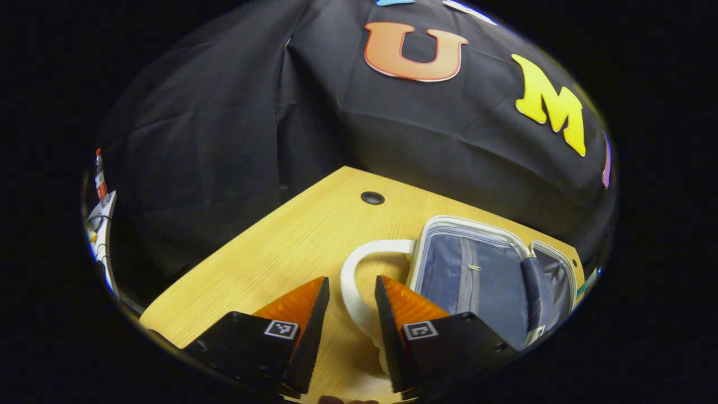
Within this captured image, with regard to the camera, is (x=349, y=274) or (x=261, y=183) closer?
(x=349, y=274)

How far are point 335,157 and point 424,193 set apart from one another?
0.279 metres

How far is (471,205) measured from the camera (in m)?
0.427

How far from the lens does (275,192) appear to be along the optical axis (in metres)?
0.532

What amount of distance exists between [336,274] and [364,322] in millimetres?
90

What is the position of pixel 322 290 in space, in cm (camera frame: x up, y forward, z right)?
(-7.2, 11.5, -2.6)

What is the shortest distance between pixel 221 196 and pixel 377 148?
503 millimetres

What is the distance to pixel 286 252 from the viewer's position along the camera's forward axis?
0.215 meters

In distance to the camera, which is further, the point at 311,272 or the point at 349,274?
the point at 311,272

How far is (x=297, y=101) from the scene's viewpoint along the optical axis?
0.413 meters

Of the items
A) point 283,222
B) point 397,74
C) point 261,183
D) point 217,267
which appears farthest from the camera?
point 261,183

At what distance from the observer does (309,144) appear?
0.493 meters

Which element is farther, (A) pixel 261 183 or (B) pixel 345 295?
(A) pixel 261 183

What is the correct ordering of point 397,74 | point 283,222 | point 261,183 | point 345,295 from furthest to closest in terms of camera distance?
point 261,183 → point 397,74 → point 283,222 → point 345,295

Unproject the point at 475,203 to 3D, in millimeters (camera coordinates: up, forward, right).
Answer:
(0, 421, 329)

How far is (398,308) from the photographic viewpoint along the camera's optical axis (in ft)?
0.293

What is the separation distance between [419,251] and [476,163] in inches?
13.98

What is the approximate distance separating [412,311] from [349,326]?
101mm

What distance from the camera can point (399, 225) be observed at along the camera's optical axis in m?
0.307

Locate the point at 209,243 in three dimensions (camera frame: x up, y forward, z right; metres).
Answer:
(-0.168, 0.480, -0.560)

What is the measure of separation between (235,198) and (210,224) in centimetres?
15.9

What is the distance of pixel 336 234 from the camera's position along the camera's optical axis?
26.1cm

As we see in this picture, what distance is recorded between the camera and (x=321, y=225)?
0.274m
